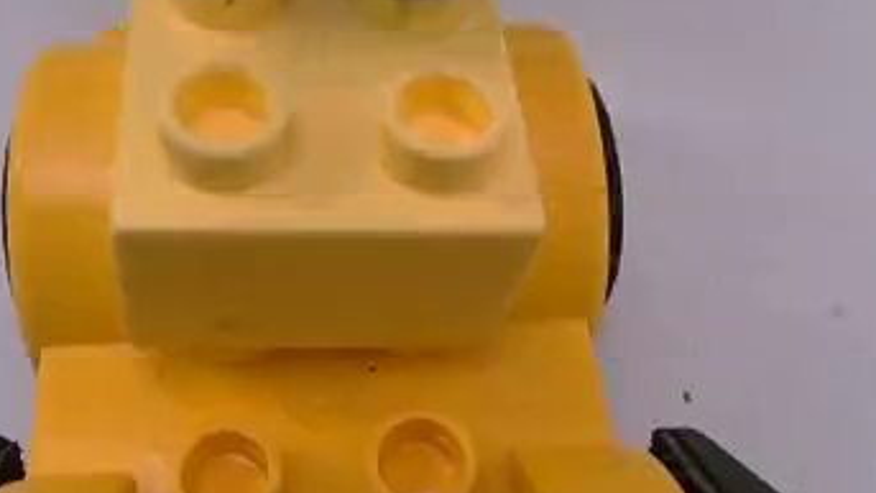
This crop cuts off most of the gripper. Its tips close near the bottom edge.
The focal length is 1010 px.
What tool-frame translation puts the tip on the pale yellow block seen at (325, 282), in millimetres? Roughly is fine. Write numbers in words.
two millimetres to the left, twenty-seven millimetres up and five millimetres back
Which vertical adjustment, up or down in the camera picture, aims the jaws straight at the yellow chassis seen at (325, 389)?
up
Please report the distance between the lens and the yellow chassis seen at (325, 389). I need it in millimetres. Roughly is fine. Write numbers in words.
eighty-nine millimetres
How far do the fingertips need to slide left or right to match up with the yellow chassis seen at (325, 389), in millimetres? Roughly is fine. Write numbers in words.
two millimetres to the left
